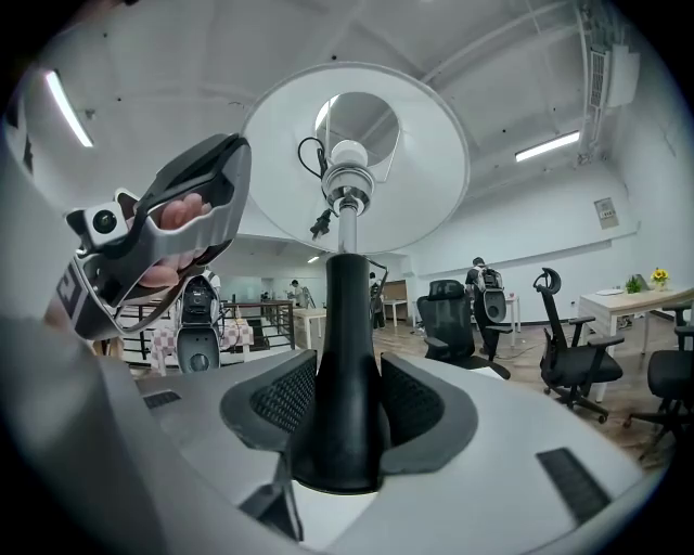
[INFO] deeper of pixel <429, 313> and pixel <488, 209>: pixel <488, 209>
[INFO] z offset pixel <232, 327> from pixel <457, 328>: 1ft
[INFO] pixel <453, 259> camera distance: 13ft
[INFO] estimated 3D distance, pixel <429, 313> to pixel <488, 209>: 12ft
[INFO] greater camera distance (pixel <400, 349>, pixel <367, 136>): pixel <400, 349>
